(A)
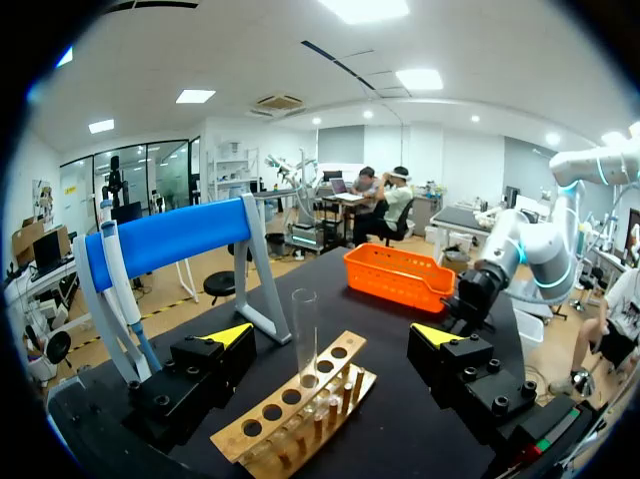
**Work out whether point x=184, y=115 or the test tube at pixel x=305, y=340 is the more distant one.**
point x=184, y=115

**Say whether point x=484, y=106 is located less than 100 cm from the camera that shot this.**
No

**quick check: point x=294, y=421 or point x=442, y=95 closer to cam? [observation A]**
point x=294, y=421

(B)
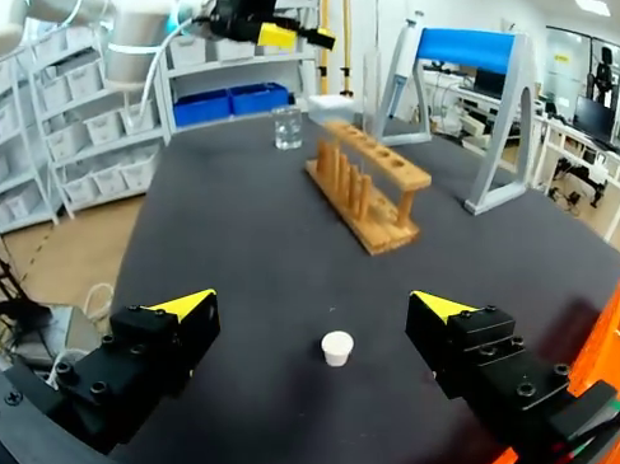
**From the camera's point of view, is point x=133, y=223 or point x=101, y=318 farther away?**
point x=133, y=223

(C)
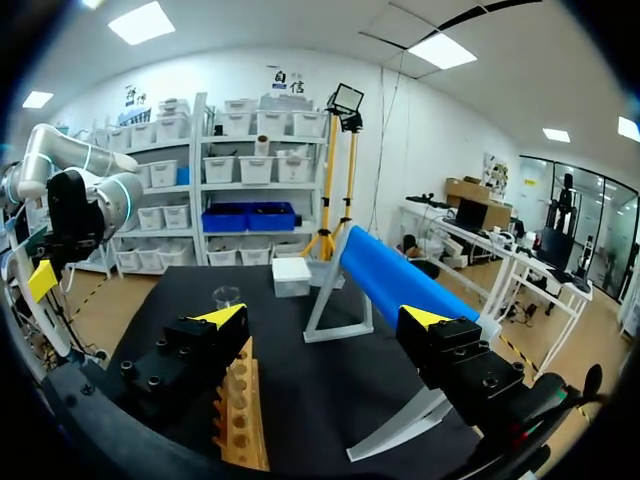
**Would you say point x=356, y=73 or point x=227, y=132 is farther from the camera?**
point x=356, y=73

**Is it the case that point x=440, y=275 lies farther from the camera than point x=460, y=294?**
Yes

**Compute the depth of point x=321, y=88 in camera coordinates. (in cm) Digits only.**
203

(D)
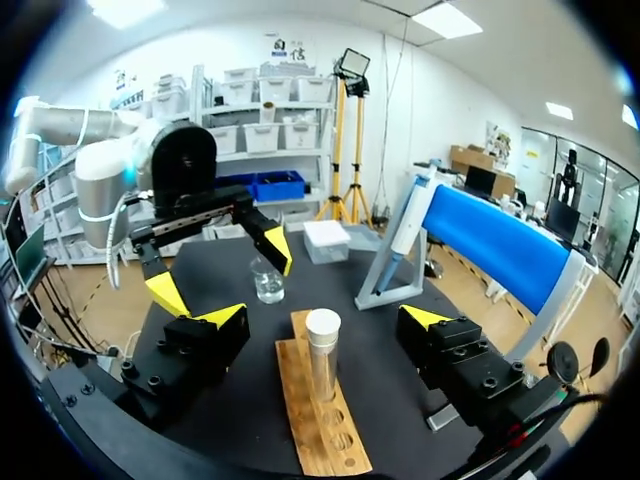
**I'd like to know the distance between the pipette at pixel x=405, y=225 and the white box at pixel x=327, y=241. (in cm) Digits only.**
28

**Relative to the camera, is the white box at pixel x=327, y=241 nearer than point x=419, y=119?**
Yes

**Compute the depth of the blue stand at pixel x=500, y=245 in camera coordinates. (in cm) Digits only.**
17

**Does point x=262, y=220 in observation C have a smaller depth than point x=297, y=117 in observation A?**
Yes

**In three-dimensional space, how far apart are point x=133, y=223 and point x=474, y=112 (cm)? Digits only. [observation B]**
380

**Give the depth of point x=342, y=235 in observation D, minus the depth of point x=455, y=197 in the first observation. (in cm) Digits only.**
-378

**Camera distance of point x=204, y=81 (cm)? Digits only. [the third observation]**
163

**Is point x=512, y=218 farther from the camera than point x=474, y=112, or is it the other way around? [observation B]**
point x=474, y=112

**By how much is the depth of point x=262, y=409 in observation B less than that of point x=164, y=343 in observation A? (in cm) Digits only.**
15

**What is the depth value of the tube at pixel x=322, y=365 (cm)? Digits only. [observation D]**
13

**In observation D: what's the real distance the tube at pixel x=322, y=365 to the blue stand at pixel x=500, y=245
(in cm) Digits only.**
21

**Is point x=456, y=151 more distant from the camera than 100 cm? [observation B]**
No

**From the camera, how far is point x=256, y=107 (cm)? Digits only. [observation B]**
175

